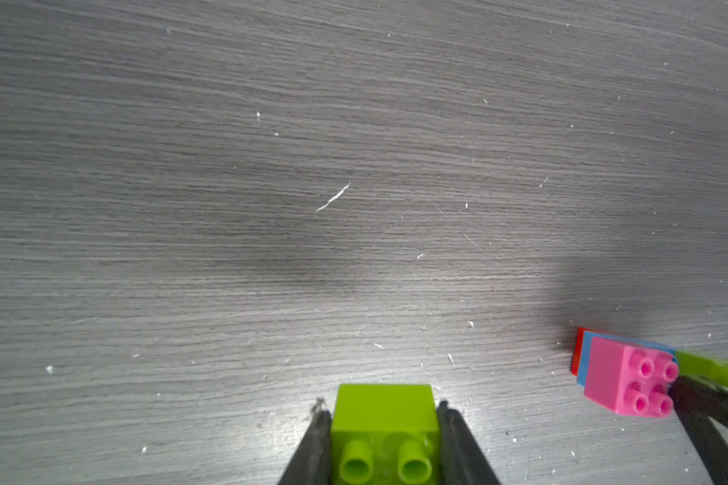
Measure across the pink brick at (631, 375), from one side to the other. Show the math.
True span ≈ 3.2 cm
Edges: (624, 414), (637, 346)
Span in pixels = √((637 − 624)² + (414 − 346)²) = 69 px
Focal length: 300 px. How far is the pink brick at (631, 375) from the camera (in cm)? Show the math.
Depth = focal length × true span ÷ span in pixels = 300 × 3.2 ÷ 69 = 13.9 cm
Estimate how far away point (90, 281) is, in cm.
14.8
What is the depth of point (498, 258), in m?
0.20
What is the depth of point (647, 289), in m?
0.22
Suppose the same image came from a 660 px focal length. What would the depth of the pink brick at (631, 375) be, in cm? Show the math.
Depth = focal length × true span ÷ span in pixels = 660 × 3.2 ÷ 69 = 30.6 cm
